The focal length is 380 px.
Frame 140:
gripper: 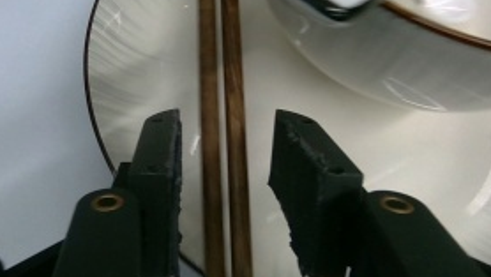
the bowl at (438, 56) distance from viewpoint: 9.2 centimeters
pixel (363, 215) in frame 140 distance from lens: 7.4 centimeters
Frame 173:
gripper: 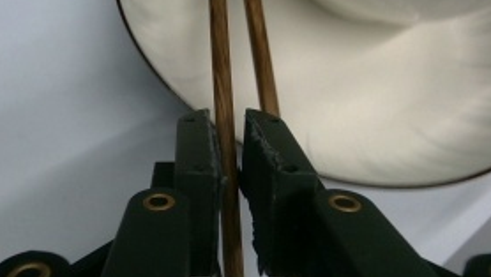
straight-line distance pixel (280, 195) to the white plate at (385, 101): 10.7 centimeters
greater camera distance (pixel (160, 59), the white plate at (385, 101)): The white plate at (385, 101)
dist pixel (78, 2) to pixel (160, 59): 5.6 centimeters
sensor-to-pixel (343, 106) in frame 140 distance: 15.5 centimeters
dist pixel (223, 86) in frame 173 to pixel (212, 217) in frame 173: 4.4 centimeters
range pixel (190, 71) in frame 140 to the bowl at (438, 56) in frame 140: 8.9 centimeters
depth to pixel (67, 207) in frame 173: 12.9 centimeters
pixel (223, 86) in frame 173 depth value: 10.9 centimeters
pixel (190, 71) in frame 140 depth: 15.1 centimeters
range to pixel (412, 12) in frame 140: 8.6 centimeters
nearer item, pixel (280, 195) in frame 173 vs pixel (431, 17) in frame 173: Pixel (280, 195) in frame 173
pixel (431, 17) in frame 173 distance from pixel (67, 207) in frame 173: 14.6 centimeters
